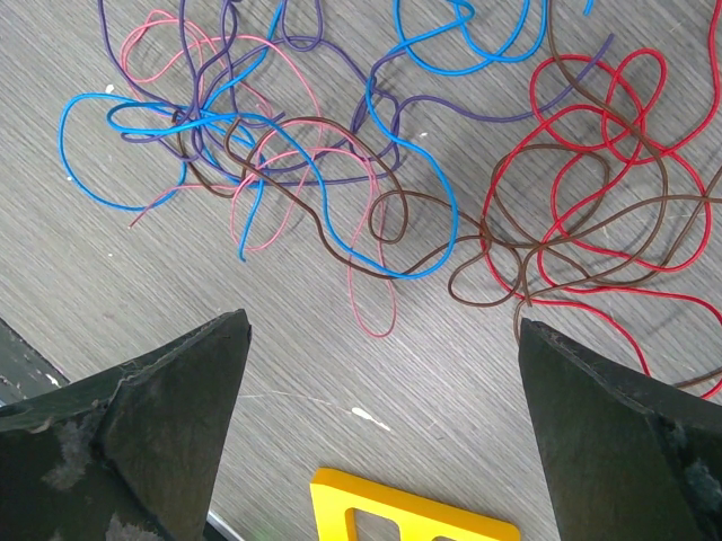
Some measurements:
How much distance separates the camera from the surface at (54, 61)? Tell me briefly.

It's roughly 27.6 cm from the lens.

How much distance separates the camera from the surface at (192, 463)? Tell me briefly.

It's roughly 11.3 cm from the lens.

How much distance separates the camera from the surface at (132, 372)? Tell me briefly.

It's roughly 9.9 cm from the lens.

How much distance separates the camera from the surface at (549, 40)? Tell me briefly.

It's roughly 20.1 cm from the lens.

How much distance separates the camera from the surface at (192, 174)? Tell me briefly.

It's roughly 27.4 cm from the lens.

